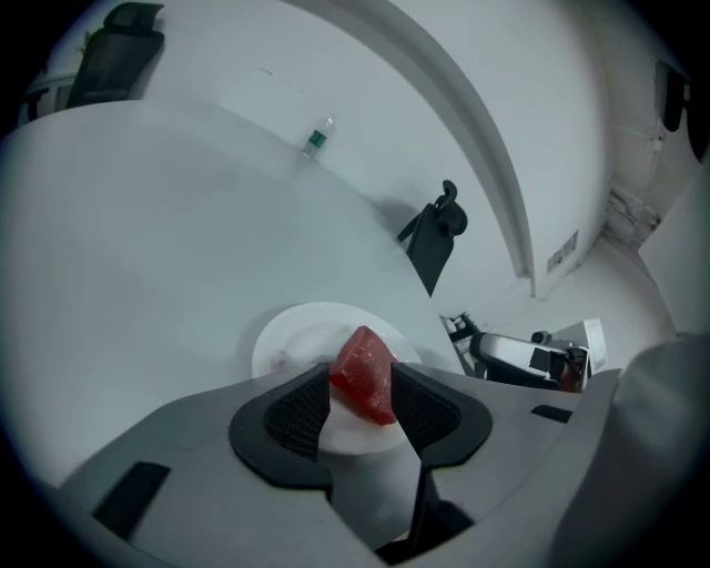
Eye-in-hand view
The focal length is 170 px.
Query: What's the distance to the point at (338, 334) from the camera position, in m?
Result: Somewhere near 0.13 meters.
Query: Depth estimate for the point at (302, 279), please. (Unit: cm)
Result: About 16 centimeters from the camera.
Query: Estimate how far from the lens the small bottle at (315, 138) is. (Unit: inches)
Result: It's roughly 22 inches from the lens.
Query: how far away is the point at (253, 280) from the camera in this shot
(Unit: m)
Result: The point at (253, 280) sits about 0.12 meters away.
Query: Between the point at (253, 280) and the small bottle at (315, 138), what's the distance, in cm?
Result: Close to 75 centimeters.
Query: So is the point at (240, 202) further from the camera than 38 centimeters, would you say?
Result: No
